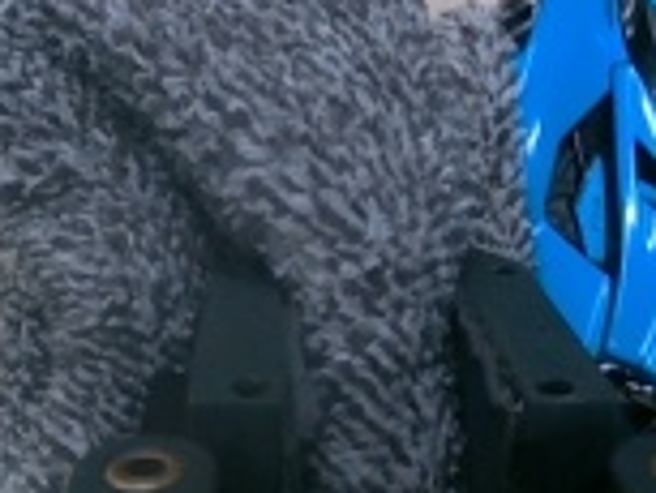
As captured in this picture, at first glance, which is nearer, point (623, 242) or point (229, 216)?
point (229, 216)

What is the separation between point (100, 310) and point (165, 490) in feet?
0.08

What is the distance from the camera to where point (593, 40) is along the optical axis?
0.12 metres

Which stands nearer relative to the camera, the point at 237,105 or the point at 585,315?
the point at 237,105

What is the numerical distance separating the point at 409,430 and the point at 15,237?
0.125ft

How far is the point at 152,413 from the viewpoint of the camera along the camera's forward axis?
0.08 metres

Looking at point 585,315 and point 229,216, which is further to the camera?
point 585,315

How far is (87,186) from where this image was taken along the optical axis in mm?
82

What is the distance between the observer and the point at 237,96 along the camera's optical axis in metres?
0.08

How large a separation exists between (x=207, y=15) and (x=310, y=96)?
12 millimetres

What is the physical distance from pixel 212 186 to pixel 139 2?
0.02 m

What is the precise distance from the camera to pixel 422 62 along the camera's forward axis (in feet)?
0.29

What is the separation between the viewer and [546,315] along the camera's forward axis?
0.265 feet

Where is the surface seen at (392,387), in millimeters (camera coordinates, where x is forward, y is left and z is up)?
(78, -5, -12)

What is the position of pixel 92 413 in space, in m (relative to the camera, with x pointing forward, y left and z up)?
(0.083, 0.021, -0.015)

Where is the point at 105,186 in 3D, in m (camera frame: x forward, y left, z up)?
(0.082, 0.020, 0.005)

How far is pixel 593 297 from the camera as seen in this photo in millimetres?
117

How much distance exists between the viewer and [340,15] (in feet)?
0.28

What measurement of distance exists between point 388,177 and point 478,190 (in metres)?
0.01

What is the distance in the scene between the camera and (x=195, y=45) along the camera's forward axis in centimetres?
8.2
